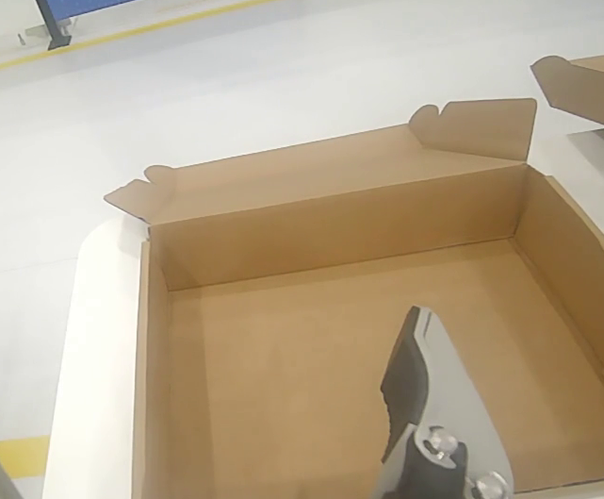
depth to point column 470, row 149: 1.6 ft
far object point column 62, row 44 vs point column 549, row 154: Point column 62, row 44
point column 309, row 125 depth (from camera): 6.1 ft
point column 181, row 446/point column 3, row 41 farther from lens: Point column 3, row 41
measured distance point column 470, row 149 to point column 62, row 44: 10.2 ft
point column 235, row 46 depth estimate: 8.0 ft
